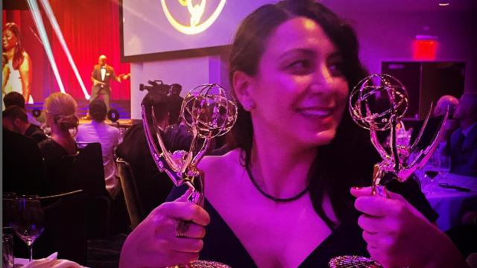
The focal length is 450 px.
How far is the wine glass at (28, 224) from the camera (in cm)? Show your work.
Opposite edges: (29, 195), (29, 261)
Actual size ≈ 18.0 cm
Size in pixels = 261 - 195 = 66 px
Depth = focal length · actual size / size in pixels = 450 · 18.0 / 66 = 122.7 cm
